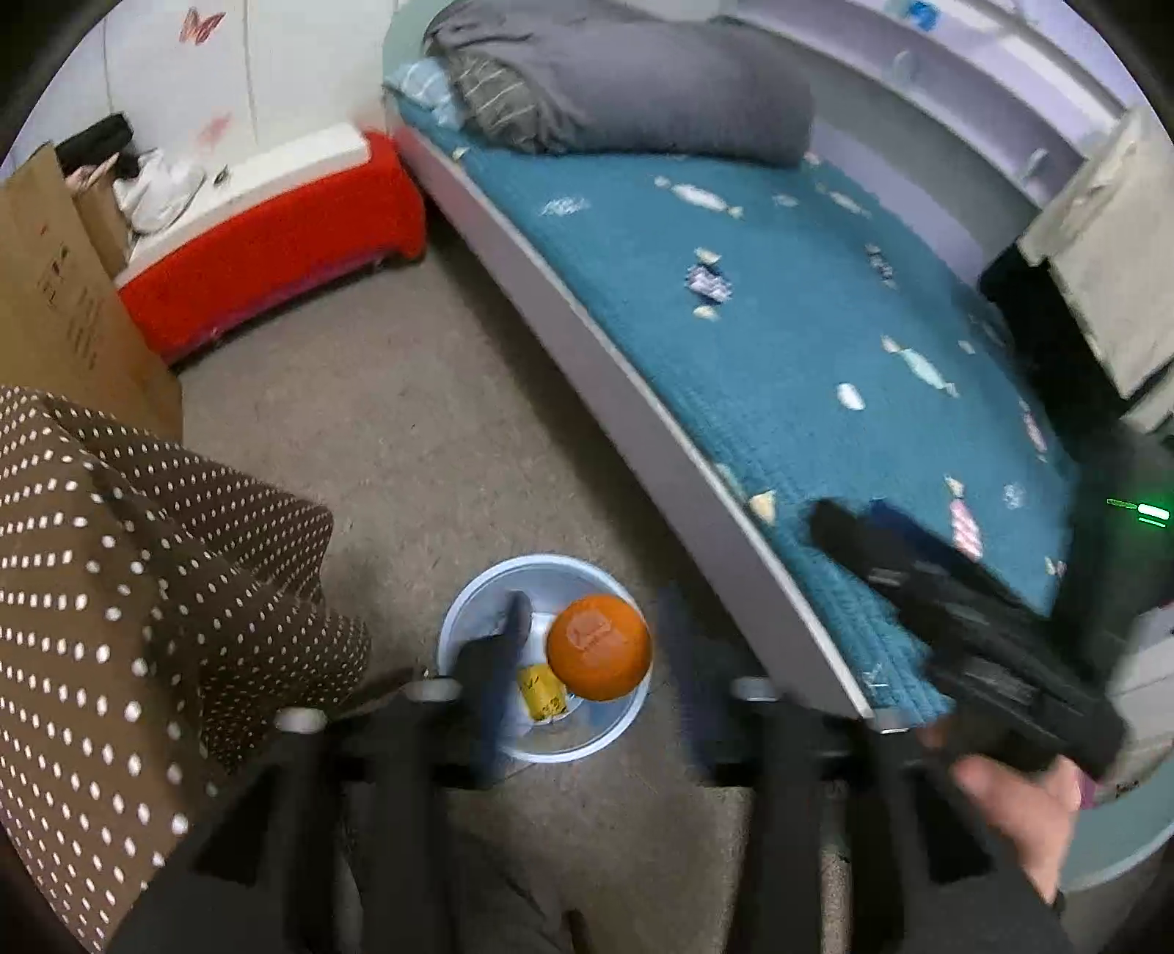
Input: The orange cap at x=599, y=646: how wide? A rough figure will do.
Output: 1 in.
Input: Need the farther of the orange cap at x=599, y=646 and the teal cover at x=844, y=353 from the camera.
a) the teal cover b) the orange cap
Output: a
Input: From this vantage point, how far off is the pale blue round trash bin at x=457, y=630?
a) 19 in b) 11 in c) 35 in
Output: a
